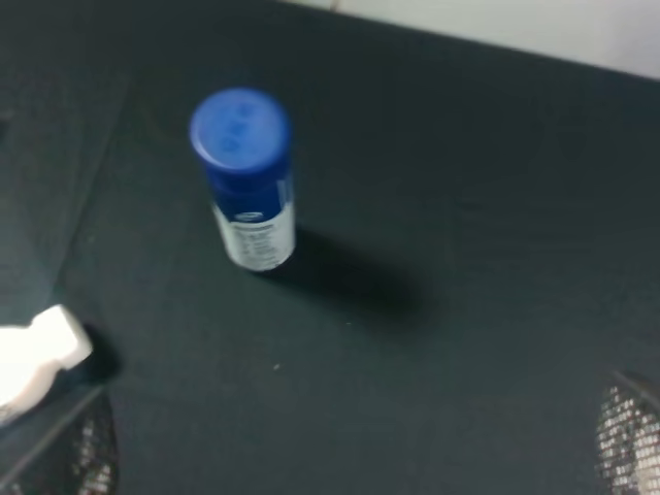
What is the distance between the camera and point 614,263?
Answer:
49.0 cm
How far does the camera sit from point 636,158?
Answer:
52.2 cm
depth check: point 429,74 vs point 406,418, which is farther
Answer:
Point 429,74
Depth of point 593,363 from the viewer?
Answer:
46.4 cm
